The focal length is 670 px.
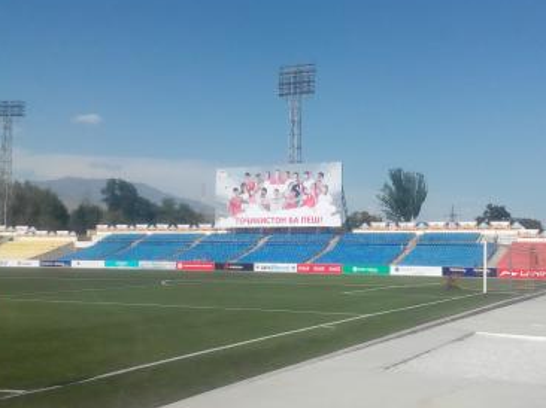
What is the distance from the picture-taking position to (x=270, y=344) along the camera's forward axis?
16.3 meters

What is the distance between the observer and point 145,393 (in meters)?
10.6

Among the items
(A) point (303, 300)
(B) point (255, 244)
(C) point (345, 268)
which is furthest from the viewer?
(B) point (255, 244)

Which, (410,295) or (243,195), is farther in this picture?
(243,195)

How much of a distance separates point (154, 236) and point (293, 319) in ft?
190

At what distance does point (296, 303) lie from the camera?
2864 cm

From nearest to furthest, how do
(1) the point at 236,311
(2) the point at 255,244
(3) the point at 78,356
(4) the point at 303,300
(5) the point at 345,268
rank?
(3) the point at 78,356 → (1) the point at 236,311 → (4) the point at 303,300 → (5) the point at 345,268 → (2) the point at 255,244

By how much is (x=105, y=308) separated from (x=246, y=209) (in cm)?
3991

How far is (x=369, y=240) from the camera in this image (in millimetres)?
66934

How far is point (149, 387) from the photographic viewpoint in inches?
437

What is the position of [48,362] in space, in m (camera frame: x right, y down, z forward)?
(-4.51, 3.20, 13.72)

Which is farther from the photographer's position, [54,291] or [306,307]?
[54,291]

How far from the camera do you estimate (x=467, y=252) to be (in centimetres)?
5901

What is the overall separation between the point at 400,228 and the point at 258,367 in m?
58.9

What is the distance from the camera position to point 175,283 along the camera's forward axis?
41.9 m

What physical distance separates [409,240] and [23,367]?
55.7 m

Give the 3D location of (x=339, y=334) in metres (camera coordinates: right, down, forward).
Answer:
(1.81, 3.56, 18.36)

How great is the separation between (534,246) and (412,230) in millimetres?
13709

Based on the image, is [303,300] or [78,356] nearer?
[78,356]

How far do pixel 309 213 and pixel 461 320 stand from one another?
40.8 meters

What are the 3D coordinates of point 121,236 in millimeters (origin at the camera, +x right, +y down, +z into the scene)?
(-17702, 3774, 79551)

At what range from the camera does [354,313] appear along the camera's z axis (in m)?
24.3

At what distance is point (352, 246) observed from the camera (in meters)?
65.6
